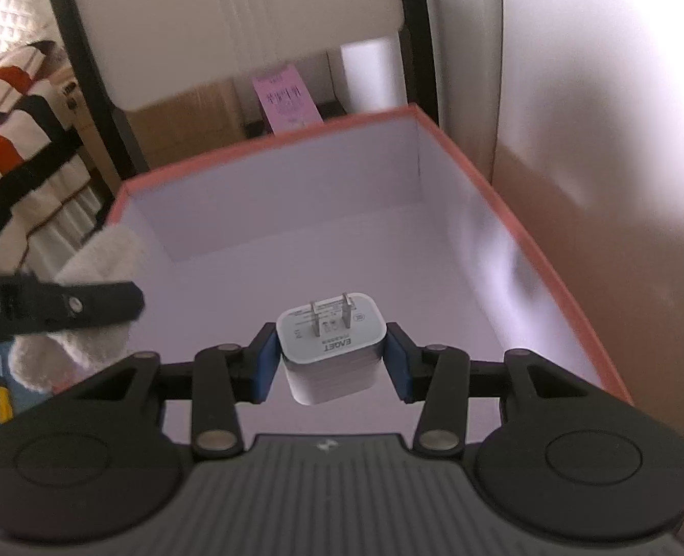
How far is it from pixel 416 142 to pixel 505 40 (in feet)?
0.48

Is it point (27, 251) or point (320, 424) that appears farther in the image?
point (27, 251)

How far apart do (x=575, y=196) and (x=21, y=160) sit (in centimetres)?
96.5

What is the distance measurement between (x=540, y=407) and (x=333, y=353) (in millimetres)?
67

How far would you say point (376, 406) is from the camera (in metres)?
0.27

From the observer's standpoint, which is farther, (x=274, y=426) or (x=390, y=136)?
(x=390, y=136)

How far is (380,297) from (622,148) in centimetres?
22.8

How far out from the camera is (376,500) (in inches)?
1.83

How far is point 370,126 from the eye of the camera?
1.111ft

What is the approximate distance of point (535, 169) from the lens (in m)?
0.27

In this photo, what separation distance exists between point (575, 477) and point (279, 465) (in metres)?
0.05

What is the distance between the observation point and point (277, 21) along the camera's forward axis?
0.28 meters

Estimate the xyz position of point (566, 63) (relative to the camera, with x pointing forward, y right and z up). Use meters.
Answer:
(0.181, 0.145, 0.132)

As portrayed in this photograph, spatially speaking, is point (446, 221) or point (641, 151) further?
point (446, 221)

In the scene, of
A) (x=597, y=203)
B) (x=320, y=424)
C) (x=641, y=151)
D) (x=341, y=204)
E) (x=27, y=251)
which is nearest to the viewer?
(x=641, y=151)

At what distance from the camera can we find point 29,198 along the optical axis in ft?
1.95

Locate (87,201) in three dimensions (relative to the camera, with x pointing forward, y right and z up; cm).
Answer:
(84.6, -69.0, 19.1)

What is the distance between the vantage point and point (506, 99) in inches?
10.33

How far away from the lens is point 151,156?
34.11 inches

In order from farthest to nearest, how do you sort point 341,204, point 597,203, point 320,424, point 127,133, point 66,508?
point 341,204 → point 127,133 → point 320,424 → point 597,203 → point 66,508

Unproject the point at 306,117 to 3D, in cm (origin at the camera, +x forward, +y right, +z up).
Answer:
(107.1, -10.5, 48.3)

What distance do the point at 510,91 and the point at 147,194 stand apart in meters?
0.34

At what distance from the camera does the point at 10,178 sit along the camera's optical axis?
21.57 inches
